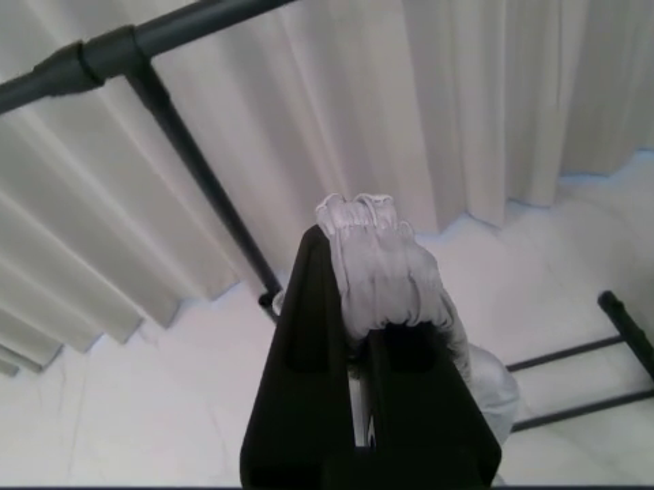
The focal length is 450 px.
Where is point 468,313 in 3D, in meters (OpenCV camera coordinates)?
(0.407, 0.202, 1.321)

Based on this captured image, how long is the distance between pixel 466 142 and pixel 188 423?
1.174 metres

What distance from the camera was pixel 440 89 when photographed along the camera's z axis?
113.6 centimetres

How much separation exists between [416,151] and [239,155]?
48.5 centimetres

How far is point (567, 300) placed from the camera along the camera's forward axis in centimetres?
127.4

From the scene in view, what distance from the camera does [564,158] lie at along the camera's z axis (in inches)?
56.16

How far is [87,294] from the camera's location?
1391 mm

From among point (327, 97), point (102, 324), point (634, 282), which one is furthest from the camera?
point (102, 324)

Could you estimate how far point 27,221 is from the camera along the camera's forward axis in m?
1.113

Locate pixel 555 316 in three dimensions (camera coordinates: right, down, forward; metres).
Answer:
(0.625, 0.198, 1.256)

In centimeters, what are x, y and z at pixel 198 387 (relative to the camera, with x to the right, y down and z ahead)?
(-41.7, 45.7, 139.5)

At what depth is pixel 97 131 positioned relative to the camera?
1000mm

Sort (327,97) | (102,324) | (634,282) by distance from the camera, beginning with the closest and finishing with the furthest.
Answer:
(327,97)
(634,282)
(102,324)

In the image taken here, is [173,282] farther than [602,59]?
Yes

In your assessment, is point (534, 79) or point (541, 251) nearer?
point (534, 79)

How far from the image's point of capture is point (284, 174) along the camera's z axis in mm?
1225

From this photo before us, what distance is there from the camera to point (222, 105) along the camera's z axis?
103.7cm

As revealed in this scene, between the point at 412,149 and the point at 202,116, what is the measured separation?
0.569 metres

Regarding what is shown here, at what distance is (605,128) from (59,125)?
4.784 feet

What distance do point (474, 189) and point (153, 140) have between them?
3.128 ft

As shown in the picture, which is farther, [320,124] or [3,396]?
[3,396]

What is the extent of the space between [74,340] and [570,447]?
1555mm

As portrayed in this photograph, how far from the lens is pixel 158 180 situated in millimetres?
1154
